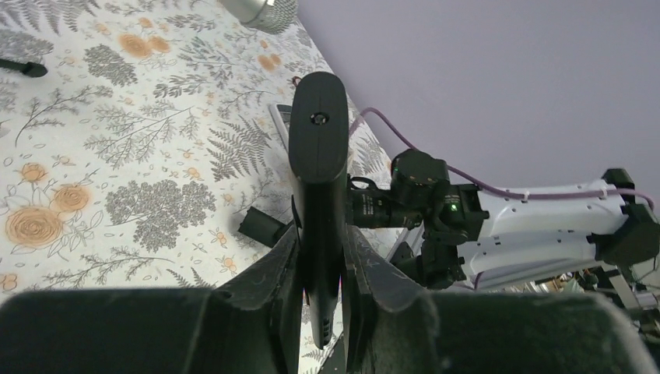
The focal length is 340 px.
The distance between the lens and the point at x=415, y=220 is 47.6 cm.
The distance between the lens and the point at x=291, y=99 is 69.4 cm.
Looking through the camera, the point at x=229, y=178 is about 49.2 cm away.
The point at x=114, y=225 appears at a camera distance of 35.5 cm.
